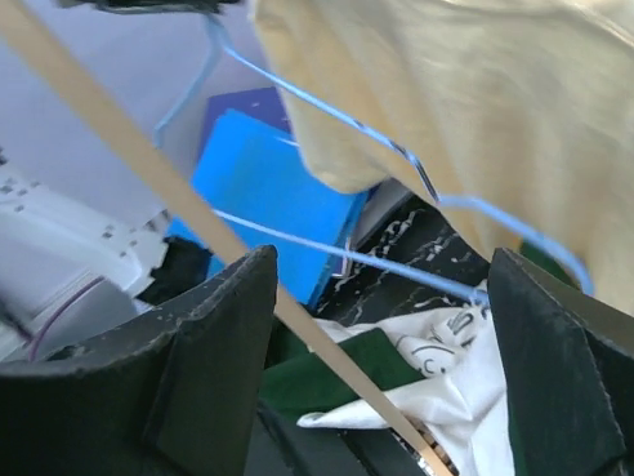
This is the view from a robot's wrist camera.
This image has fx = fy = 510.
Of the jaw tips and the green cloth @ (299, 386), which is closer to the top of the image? The jaw tips.
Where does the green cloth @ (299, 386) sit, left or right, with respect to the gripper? Left.
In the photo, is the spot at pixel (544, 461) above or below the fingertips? Below.
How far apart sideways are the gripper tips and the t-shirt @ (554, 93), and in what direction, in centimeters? Right 7.8 centimeters.
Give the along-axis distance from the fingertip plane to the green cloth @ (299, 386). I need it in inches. 3.5 inches.
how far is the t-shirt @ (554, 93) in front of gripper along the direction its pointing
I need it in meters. 0.093 meters.
